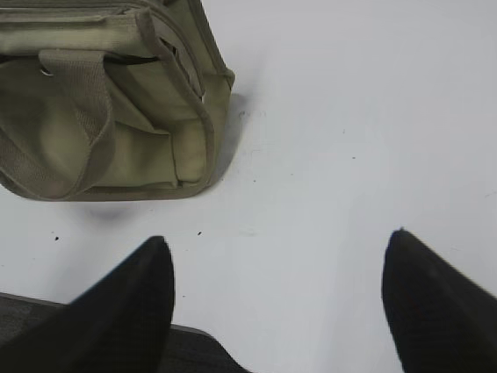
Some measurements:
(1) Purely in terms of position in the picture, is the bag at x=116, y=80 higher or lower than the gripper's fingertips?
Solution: Higher
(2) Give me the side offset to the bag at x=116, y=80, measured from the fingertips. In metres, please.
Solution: Left by 0.115 metres
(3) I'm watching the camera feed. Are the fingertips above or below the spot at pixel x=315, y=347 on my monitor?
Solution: Above
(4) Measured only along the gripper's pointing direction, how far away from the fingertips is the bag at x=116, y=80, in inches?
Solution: 8.8 inches
